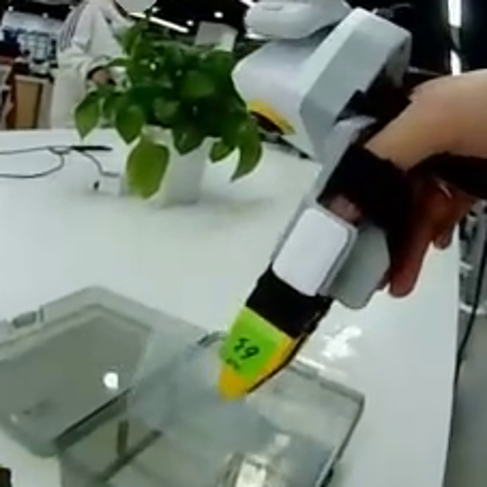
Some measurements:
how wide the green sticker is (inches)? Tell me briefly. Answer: About 0.8 inches.
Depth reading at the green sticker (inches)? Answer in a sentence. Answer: It's roughly 7.3 inches from the lens.
